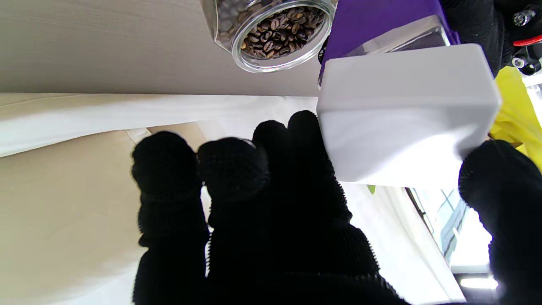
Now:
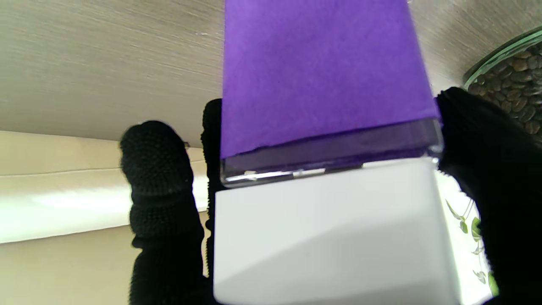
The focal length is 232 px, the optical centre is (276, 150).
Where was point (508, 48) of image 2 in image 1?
out of view
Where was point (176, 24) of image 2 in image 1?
out of view
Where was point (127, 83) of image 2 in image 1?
out of view
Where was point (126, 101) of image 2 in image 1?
out of view
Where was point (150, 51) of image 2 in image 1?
out of view
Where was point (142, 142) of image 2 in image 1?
moved
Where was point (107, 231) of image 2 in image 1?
out of view
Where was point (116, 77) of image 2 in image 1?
out of view
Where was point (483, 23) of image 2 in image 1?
out of view
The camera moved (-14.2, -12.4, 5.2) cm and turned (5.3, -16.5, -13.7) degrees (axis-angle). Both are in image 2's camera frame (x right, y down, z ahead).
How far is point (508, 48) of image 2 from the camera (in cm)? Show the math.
Same point in image 1: out of view, so can't triangulate
Depth ≈ 17.2 cm
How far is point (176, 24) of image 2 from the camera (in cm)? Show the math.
Same point in image 1: out of view, so can't triangulate
Depth ≈ 13.7 cm
